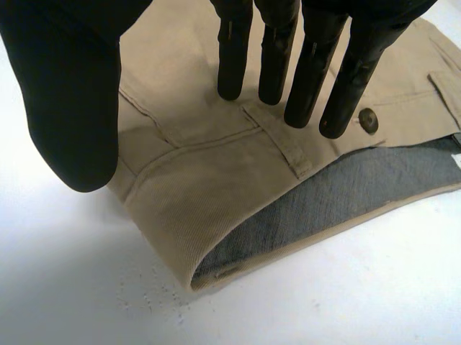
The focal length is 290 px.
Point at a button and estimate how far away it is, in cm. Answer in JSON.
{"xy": [369, 119], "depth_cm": 19.2}
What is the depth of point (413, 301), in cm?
14.6
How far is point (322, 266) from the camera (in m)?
0.139
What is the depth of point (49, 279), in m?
0.105
